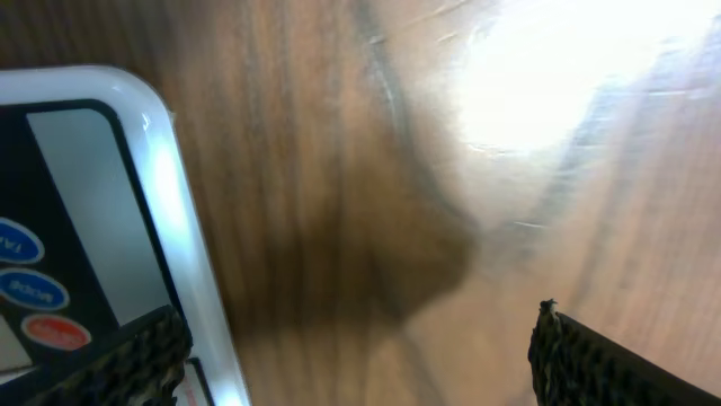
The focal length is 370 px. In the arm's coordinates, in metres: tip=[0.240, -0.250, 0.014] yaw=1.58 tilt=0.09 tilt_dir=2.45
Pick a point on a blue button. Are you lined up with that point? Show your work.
Blue button: at (20, 244)
Going straight down, the gripper lands at: (355, 280)
Gap right in the image ≈ -0.079 m
Gap up in the image ≈ 0.026 m
Image right, in the arm's axes = (cos(yaw), sin(yaw)) = (cos(1.58), sin(1.58)) = (-0.009, 1.000)
Image up, in the arm's axes = (-sin(yaw), cos(yaw)) = (-1.000, -0.009)
Move = gap right · image right + gap up · image up = -0.079 · (-0.009, 1.000) + 0.026 · (-1.000, -0.009) = (-0.025, -0.079) m
Goal = tip + move = (0.240, -0.250) + (-0.025, -0.079) = (0.215, -0.329) m
Length of the move = √((-0.025)² + (-0.079)²) = 0.083 m
Lined up (within 0.02 m)? 0.083 ≥ 0.02, so no
